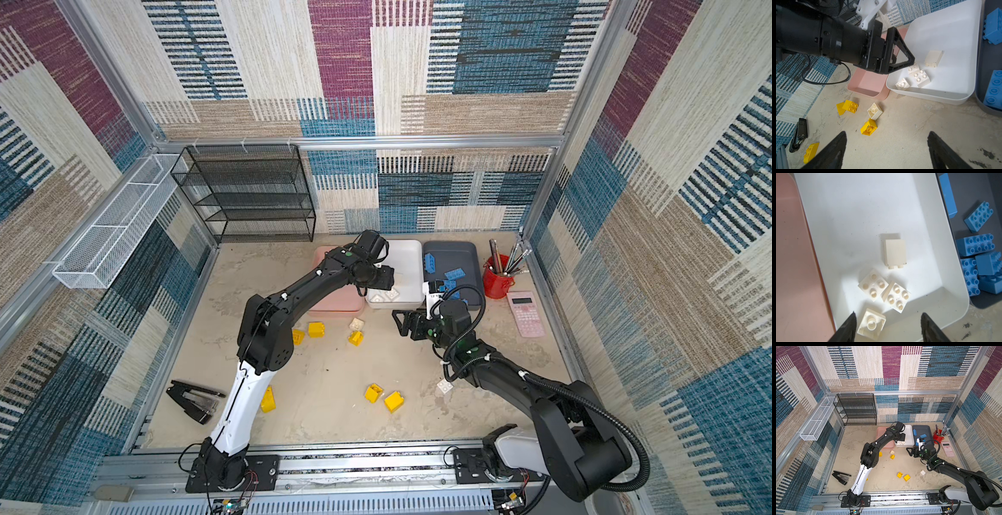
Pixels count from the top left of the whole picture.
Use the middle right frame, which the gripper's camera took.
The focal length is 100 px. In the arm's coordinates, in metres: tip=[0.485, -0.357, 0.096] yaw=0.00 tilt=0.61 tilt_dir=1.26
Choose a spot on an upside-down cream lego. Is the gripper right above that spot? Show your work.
Upside-down cream lego: pixel (871, 324)
Spot straight below the gripper: (878, 298)
Offset right in the picture ~ -0.011 m
Offset up in the picture ~ -0.035 m
Picture right, in the arm's axes = (cos(yaw), sin(yaw)) = (cos(0.00), sin(0.00)) = (1.000, 0.000)
Picture up, in the arm's axes = (-sin(yaw), cos(yaw)) = (0.000, 1.000)
Move = offset right * picture right + offset up * picture up = -0.011 * (1.000, 0.000) + (-0.035) * (0.000, 1.000) = (-0.011, -0.035) m
Target = tip + move = (0.485, -0.357) + (-0.011, -0.035) = (0.474, -0.392) m
Distance to move = sqrt((-0.011)**2 + (-0.035)**2) = 0.037 m
Lined up (within 0.02 m)? 0.037 >= 0.02, so no
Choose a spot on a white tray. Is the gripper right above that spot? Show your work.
White tray: pixel (859, 212)
Spot straight below the gripper: (878, 298)
Offset right in the picture ~ -0.034 m
Offset up in the picture ~ 0.131 m
Picture right, in the arm's axes = (cos(yaw), sin(yaw)) = (cos(0.00), sin(0.00)) = (1.000, 0.000)
Picture up, in the arm's axes = (-sin(yaw), cos(yaw)) = (0.000, 1.000)
Move = offset right * picture right + offset up * picture up = -0.034 * (1.000, 0.000) + 0.131 * (0.000, 1.000) = (-0.034, 0.131) m
Target = tip + move = (0.485, -0.357) + (-0.034, 0.131) = (0.451, -0.226) m
Distance to move = sqrt((-0.034)**2 + 0.131**2) = 0.135 m
Lined up (within 0.02 m)? 0.135 >= 0.02, so no
